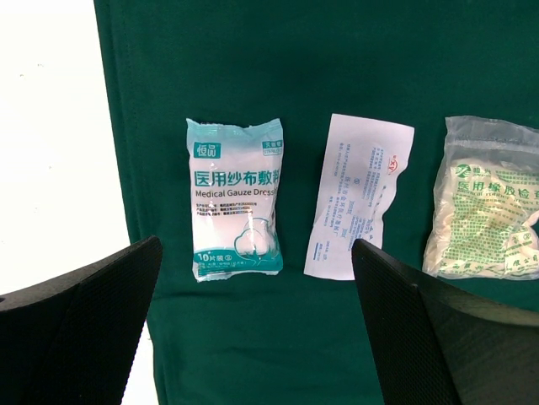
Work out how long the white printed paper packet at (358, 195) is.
I'd say 115 millimetres.
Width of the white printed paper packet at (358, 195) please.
50 millimetres wide.
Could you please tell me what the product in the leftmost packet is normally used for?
It is normally used to cover and protect wounds.
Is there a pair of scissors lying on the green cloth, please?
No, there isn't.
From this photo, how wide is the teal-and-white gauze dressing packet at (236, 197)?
Maybe 51 millimetres.
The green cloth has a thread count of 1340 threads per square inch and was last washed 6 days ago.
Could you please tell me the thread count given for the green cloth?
The green cloth's thread count is given as 1340 threads per square inch.
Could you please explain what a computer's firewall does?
A firewall monitors network traffic and blocks connections that its rules don't allow.
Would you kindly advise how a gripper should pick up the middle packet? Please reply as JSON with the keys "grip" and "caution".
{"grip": "pinch gently across the narrow width", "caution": "avoid tearing or creasing the wrapper"}
